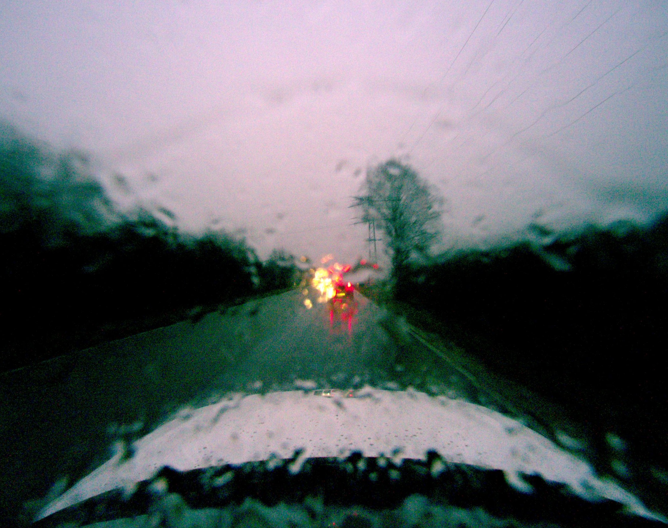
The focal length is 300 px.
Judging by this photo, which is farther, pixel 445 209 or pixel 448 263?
pixel 445 209

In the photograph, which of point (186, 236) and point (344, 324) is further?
point (186, 236)

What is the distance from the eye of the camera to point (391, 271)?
87.6ft

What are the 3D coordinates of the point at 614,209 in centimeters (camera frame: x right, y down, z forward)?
(488, -93, 519)

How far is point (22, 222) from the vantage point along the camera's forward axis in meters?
10.2

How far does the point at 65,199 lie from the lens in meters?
12.0

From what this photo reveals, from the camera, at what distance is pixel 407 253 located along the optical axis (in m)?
25.6

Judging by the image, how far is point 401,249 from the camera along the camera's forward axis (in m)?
26.2

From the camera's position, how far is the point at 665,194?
4.61 m

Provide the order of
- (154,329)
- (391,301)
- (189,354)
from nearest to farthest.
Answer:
1. (189,354)
2. (154,329)
3. (391,301)

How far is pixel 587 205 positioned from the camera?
5.92 meters

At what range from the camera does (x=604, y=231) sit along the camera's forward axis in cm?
540

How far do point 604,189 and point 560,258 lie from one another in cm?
178

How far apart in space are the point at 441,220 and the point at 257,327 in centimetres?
1990

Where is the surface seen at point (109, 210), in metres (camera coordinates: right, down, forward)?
(-11.43, -2.66, 15.25)

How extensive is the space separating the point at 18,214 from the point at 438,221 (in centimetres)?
2454

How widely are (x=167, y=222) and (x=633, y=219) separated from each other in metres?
21.3

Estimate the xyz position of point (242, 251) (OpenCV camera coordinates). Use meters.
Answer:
(-9.69, -1.31, 31.54)

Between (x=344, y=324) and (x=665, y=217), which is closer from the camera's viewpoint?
(x=665, y=217)

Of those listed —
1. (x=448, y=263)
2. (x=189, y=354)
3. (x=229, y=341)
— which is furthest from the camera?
(x=448, y=263)

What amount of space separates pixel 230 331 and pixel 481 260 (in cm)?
766

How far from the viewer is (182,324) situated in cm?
1045

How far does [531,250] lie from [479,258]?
8.68 feet
